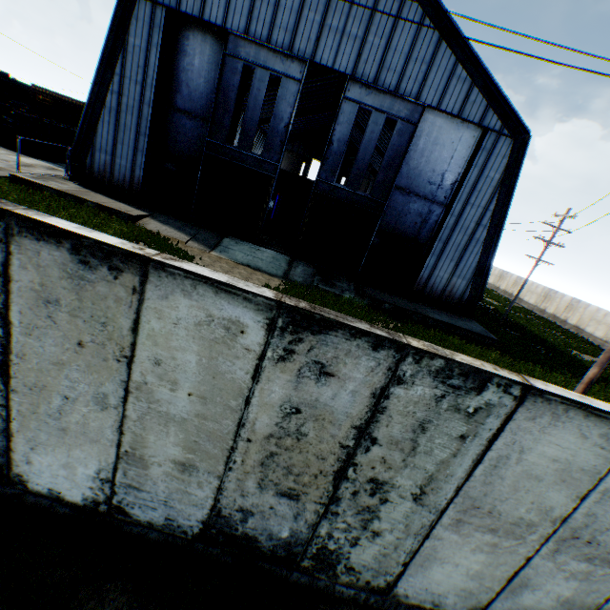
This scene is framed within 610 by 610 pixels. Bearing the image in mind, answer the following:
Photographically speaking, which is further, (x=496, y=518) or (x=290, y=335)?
(x=496, y=518)

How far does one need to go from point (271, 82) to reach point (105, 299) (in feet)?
120

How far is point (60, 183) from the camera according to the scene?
17.9 m

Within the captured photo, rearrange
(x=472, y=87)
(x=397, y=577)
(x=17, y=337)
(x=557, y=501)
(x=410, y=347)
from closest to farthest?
(x=410, y=347) < (x=17, y=337) < (x=557, y=501) < (x=397, y=577) < (x=472, y=87)

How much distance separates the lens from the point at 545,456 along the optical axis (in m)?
3.09

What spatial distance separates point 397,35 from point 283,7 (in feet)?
20.5

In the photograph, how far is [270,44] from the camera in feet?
54.7

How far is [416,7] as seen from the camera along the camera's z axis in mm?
15773

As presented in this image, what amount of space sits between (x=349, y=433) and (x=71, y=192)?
813 inches

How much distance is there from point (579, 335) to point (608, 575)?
40.5m

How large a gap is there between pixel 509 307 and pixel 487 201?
398 inches

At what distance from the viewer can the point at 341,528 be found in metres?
3.61

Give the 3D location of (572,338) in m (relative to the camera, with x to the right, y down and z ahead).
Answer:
(26.63, 3.37, 30.38)

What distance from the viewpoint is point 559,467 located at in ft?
10.3

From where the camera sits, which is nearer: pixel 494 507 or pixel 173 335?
pixel 173 335

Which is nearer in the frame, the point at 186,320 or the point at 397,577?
the point at 186,320

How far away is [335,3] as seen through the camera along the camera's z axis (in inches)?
627

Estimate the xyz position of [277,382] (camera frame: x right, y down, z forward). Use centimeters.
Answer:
(-27, 77, 301)

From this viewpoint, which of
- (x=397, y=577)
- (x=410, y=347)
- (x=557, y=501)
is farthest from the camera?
(x=397, y=577)

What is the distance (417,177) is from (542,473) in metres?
18.4

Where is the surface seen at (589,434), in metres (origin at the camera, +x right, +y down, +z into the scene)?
(2.78, 1.26, 2.98)

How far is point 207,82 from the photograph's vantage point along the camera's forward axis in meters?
17.9

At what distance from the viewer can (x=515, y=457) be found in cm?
312
